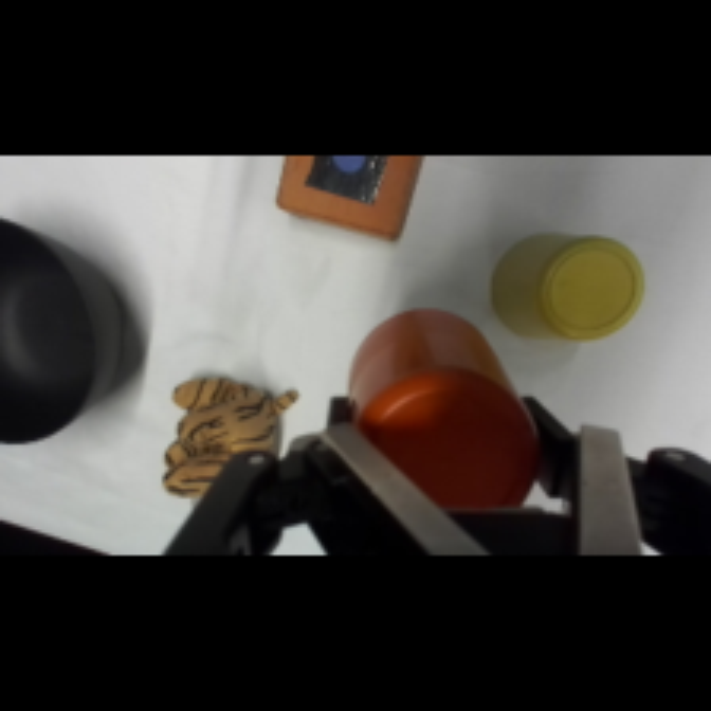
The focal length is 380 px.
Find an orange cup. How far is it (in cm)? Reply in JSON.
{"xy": [426, 388], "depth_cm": 11.9}
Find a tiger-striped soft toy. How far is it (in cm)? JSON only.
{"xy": [223, 420], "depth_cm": 27.5}
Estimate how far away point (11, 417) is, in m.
0.324
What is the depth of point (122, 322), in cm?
34.1
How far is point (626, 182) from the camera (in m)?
0.270
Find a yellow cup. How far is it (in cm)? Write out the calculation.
Position in the image: (569, 287)
Opposite edges: (568, 236), (568, 338)
Span in pixels = 338 - 236 = 102 px
Real span ≈ 5.4 cm
Depth = focal length * real span / span in pixels = 380 * 5.4 / 102 = 20.1 cm
